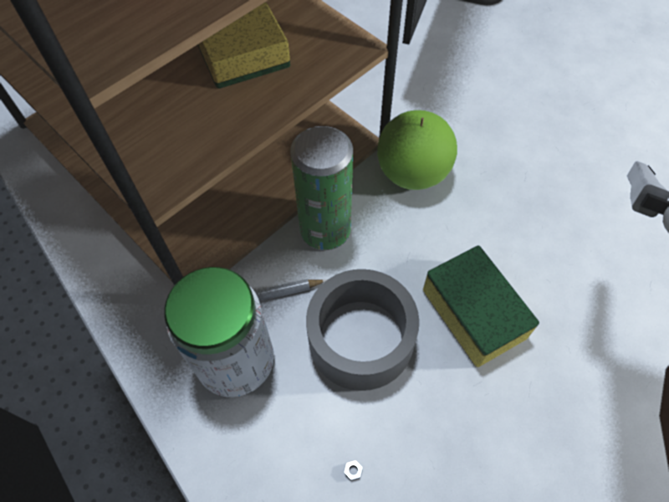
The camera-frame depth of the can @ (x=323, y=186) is 492 millimeters.
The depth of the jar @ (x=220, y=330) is 419 millimeters.
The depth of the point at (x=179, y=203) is 456 millimeters.
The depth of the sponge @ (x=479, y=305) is 519 millimeters.
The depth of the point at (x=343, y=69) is 525 millimeters.
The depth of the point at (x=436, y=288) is 533 millimeters.
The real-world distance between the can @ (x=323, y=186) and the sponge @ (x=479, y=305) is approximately 176 millimeters.
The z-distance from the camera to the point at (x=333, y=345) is 544 millimeters.
